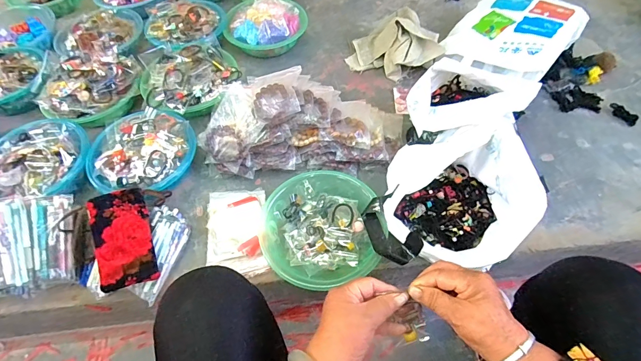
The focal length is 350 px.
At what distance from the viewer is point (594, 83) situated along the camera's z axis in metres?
0.931

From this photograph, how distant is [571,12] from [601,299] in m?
0.791

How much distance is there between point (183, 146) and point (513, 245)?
2.141 ft

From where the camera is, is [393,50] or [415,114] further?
[393,50]

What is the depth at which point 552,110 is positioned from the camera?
88.9 centimetres

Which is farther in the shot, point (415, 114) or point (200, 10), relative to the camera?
point (200, 10)

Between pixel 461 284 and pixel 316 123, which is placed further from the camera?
pixel 316 123

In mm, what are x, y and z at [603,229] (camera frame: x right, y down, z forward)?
(578, 100, 715)

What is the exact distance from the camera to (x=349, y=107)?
830 millimetres

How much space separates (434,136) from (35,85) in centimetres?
97.7

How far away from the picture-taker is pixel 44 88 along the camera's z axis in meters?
0.846

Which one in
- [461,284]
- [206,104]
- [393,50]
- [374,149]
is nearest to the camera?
[461,284]

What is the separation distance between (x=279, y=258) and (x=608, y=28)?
123.7 cm

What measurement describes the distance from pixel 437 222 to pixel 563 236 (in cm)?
27.1

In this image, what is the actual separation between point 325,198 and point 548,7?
30.69 inches

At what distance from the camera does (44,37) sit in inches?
40.63

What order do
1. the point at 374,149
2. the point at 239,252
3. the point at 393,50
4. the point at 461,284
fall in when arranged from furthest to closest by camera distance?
the point at 393,50 > the point at 374,149 > the point at 239,252 > the point at 461,284

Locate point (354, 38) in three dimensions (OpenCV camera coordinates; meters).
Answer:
(0.106, -0.438, 1.080)

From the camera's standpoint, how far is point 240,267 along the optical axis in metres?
0.682

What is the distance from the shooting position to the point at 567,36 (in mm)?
840

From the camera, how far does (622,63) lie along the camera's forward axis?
3.162 feet

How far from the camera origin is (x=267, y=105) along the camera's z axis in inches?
28.96

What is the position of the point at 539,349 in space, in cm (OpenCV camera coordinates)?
(20.6, 15.8, 32.8)
